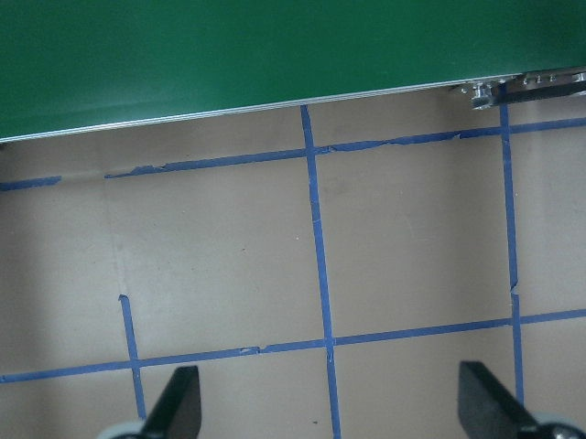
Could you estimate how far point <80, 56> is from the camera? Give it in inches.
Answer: 17.0 inches, roughly.
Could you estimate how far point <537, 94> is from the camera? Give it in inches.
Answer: 17.8 inches, roughly.
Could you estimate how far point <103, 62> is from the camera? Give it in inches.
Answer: 17.0 inches, roughly.
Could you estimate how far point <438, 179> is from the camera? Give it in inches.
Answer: 20.4 inches, roughly.
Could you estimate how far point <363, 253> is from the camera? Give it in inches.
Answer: 20.6 inches, roughly.
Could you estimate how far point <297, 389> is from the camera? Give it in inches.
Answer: 21.2 inches, roughly.
